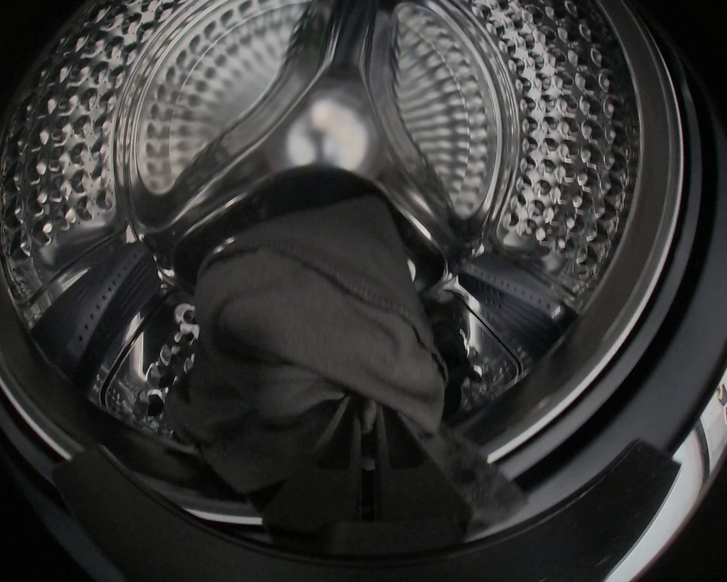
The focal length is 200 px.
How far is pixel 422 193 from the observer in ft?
0.659

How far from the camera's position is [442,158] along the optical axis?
0.633 feet

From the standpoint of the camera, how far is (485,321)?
0.701ft

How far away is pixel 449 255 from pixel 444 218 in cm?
5.4

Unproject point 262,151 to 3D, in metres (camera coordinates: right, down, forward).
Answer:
(-0.083, -0.115, 0.132)

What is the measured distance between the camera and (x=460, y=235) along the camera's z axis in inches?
9.86

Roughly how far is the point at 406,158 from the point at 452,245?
133 mm

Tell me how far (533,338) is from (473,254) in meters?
0.150

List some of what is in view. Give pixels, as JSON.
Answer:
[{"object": "steel drum", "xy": [559, 150]}, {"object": "bunched dark grey garment", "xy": [302, 325]}]

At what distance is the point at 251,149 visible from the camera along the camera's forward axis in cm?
12.8

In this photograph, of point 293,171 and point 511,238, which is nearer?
point 293,171

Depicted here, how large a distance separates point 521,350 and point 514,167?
0.757 ft

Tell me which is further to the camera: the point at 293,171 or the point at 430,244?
the point at 430,244

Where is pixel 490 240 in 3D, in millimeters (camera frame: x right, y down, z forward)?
(185, -71, 251)

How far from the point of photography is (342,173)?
15.9 cm

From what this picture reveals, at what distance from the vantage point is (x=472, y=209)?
246mm

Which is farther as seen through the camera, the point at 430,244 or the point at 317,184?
the point at 430,244

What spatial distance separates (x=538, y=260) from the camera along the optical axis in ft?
0.590
